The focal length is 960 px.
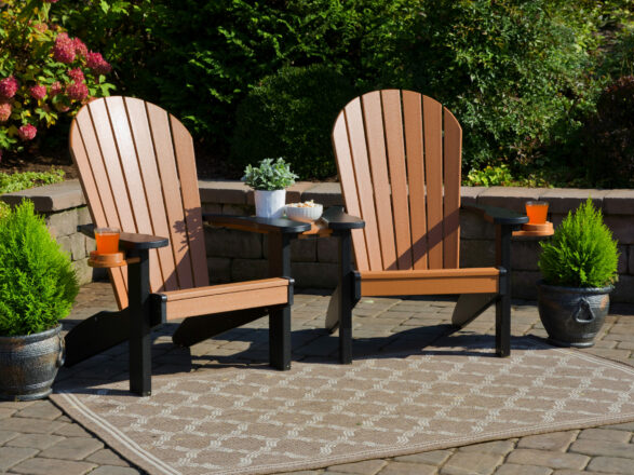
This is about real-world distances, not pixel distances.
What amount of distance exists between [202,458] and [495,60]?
403 cm

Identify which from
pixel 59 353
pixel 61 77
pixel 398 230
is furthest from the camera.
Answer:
pixel 61 77

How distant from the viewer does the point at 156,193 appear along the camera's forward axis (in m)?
4.33

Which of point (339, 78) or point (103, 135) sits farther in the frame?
point (339, 78)

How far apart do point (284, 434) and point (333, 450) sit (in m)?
0.24

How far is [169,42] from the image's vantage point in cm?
699

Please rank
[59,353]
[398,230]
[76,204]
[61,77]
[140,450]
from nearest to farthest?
[140,450]
[59,353]
[398,230]
[76,204]
[61,77]

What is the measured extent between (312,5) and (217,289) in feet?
11.6

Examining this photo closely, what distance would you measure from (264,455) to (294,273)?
2.82m

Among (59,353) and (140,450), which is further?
(59,353)

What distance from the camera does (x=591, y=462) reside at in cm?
305

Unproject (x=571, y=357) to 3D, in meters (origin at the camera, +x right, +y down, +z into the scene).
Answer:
(1.13, 0.53, 4.26)

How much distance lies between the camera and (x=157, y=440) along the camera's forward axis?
3264mm

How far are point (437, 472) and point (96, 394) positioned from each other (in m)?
1.48

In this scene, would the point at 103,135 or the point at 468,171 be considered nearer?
the point at 103,135

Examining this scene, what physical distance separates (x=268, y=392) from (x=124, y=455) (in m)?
0.82

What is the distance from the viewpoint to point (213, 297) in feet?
12.5

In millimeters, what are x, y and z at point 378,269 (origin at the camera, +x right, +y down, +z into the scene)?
(292, 151, 4564)

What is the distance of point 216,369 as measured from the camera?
13.6 feet

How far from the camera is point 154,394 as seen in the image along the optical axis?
12.4 ft

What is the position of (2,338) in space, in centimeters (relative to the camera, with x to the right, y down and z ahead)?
(-119, 38, 363)

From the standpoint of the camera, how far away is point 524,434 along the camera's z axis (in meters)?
3.30

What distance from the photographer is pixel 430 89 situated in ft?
20.8
